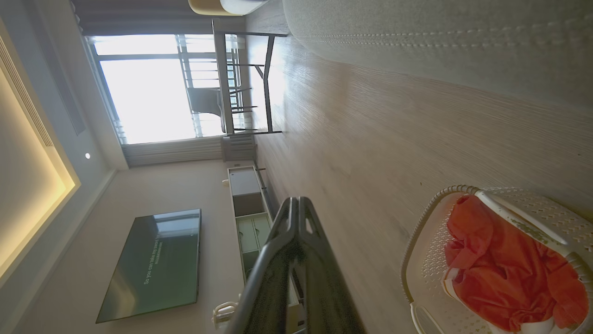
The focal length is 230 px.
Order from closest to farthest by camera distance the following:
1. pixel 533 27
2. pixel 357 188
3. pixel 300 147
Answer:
pixel 533 27 < pixel 357 188 < pixel 300 147

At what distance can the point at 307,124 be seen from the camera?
1344 mm

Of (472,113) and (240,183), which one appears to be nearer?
(472,113)

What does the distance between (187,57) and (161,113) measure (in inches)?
36.05

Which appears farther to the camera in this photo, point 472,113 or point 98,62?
point 98,62

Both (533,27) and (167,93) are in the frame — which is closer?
(533,27)

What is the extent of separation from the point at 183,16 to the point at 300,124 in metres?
2.67

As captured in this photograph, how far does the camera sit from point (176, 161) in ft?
11.77

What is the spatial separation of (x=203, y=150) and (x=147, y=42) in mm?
1625

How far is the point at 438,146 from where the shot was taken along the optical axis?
528mm

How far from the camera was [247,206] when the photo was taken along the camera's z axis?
2.40 m

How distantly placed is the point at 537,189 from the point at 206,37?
3773mm

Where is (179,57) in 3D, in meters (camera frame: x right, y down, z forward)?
(-1.640, -1.515, 3.183)

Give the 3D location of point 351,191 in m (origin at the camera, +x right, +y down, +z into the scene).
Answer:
(0.231, 0.108, 0.952)

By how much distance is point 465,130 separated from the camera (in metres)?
0.46

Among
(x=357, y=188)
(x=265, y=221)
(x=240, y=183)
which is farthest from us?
(x=240, y=183)

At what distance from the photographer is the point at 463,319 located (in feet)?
1.34

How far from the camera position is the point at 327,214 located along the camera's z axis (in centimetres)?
122.3

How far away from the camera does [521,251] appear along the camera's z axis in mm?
321

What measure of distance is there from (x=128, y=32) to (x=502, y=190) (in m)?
3.87

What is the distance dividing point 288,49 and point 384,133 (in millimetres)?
1071

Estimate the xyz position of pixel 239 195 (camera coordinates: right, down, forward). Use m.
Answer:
(-0.589, 0.310, 2.388)

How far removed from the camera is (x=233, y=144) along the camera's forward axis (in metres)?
3.42
